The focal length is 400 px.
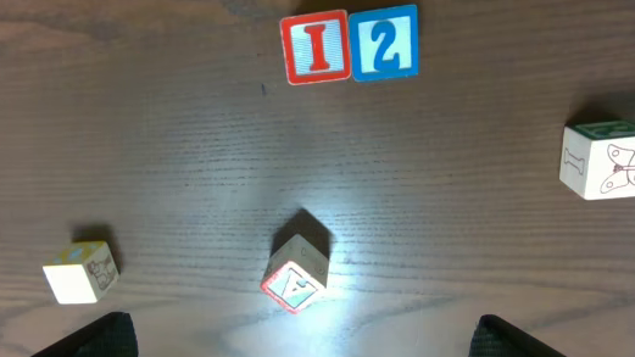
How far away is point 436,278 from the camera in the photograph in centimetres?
25.7

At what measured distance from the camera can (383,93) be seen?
217mm

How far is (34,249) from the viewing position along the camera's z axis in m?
0.280

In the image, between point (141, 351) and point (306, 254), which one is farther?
point (141, 351)

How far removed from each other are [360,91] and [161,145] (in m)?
0.124

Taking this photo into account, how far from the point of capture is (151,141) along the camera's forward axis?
0.240 m

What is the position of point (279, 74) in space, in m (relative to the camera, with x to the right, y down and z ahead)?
(-0.021, -0.057, 0.218)

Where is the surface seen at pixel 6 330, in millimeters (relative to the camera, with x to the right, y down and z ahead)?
(-265, 129, 316)

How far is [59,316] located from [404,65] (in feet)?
1.049

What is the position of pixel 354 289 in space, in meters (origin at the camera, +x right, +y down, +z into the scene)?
(0.024, 0.075, 0.266)

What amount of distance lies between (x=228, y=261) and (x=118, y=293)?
96 mm

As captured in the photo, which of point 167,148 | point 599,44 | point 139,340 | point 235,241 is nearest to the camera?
point 599,44

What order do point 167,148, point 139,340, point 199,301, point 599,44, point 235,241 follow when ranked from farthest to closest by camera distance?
point 139,340, point 199,301, point 235,241, point 167,148, point 599,44

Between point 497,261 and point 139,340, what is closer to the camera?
point 497,261

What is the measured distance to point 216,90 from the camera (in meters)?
0.225

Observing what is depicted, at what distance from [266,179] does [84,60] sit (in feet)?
0.414

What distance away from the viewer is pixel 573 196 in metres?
0.229

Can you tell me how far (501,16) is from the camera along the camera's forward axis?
0.653 feet

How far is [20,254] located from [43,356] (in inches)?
11.07

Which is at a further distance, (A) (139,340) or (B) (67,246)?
(A) (139,340)

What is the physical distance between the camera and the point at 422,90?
0.215m

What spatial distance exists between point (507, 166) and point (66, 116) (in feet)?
0.866

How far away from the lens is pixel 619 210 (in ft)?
0.751
